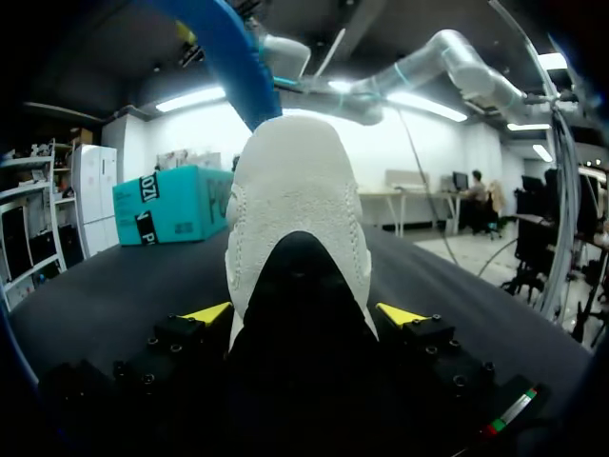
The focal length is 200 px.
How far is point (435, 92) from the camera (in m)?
2.41
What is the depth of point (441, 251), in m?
2.30
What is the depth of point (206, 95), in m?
2.25
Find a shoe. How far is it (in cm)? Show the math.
Position in the image: (295, 181)
Edges: (229, 232), (359, 223)
Span in pixels = √((359 - 229)² + (232 - 223)²) = 130 px
True span ≈ 6.6 cm
Depth = focal length × true span / span in pixels = 200 × 6.6 / 130 = 10.2 cm
